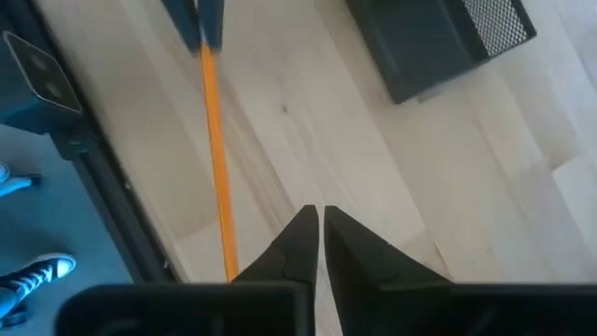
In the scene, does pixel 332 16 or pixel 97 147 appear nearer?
pixel 97 147

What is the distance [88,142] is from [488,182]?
1.078ft

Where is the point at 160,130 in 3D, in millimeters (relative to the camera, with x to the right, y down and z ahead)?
(-102, -29, 226)

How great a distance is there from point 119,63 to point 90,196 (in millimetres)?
100

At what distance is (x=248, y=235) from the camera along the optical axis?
23.1cm

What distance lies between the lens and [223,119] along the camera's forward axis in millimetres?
236

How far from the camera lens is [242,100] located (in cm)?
24.0

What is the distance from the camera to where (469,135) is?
0.902 ft

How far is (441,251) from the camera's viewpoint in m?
0.26

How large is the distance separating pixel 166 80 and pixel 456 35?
0.838ft

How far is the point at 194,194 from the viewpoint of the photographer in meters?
0.23

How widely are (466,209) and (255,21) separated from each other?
24.5cm

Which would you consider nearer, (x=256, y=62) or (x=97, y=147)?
(x=97, y=147)

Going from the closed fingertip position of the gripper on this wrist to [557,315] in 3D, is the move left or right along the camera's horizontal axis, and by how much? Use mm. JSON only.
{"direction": "right", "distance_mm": 20}

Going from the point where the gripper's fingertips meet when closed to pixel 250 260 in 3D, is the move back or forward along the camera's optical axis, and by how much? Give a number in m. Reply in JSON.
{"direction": "forward", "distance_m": 0.120}

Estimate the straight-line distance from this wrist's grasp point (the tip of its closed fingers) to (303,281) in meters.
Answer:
0.05

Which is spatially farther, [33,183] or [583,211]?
[583,211]

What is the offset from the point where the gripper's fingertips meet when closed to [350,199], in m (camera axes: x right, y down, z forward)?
(0.033, 0.007, 0.140)

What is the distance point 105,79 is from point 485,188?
1.077 ft

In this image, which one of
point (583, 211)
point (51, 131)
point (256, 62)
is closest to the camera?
point (51, 131)

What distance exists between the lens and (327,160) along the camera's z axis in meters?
0.25

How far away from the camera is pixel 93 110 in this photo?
218mm

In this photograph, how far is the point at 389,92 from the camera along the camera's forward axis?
0.864 feet

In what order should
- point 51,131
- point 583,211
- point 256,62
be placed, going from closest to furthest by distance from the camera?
point 51,131, point 256,62, point 583,211

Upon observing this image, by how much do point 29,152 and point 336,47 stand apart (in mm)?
250

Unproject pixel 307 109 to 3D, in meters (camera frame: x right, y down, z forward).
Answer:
(0.008, -0.048, 0.249)

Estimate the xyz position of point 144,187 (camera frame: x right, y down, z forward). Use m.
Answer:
(-0.112, 0.013, 0.220)
